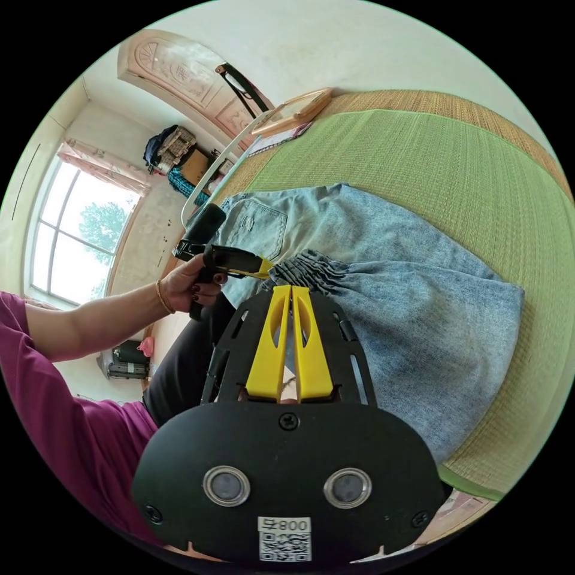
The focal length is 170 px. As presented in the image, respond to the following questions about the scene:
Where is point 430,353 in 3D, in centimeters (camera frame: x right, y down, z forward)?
(16.5, 7.2, 14.9)

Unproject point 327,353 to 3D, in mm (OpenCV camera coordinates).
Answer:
(17, 28, 74)

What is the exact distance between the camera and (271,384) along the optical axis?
0.06 m

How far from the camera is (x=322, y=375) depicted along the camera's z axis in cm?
6.5

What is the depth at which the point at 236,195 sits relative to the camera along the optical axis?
49.1 cm

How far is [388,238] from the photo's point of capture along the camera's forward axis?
0.745 ft

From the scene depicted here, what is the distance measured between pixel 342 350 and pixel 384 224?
24.7 cm

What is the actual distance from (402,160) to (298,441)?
470 mm

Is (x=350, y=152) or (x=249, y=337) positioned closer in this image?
(x=249, y=337)

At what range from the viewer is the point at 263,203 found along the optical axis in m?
0.41

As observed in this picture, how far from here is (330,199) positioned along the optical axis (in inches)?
11.99

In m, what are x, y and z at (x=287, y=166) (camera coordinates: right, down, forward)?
(-0.011, -0.428, 0.478)

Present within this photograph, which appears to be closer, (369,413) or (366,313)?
(369,413)

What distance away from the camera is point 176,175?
1.60 m

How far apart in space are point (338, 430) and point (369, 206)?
317mm

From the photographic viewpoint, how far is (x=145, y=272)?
240.1 cm

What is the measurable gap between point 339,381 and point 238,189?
0.78 meters

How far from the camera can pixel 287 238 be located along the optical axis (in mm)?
350

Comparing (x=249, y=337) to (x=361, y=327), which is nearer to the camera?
(x=249, y=337)

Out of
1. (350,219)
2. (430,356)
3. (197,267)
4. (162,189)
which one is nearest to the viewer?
(430,356)

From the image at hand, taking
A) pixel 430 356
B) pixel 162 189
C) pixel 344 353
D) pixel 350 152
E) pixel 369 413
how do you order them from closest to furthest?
1. pixel 369 413
2. pixel 344 353
3. pixel 430 356
4. pixel 350 152
5. pixel 162 189

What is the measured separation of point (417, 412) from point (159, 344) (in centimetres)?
349.7

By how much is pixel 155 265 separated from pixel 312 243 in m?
3.36
